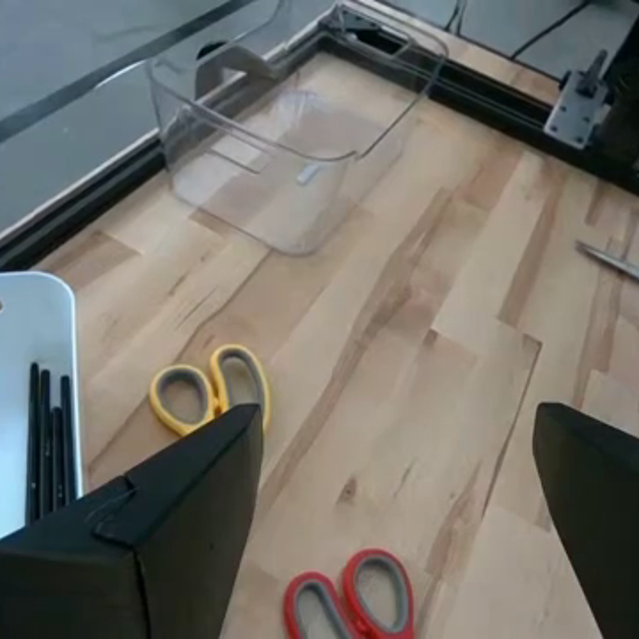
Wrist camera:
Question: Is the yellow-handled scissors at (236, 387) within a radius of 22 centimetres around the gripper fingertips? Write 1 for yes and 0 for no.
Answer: 0

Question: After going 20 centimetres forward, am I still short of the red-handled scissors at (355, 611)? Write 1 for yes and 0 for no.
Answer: 0

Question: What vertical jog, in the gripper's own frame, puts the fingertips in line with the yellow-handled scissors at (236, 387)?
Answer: down by 11.7 centimetres

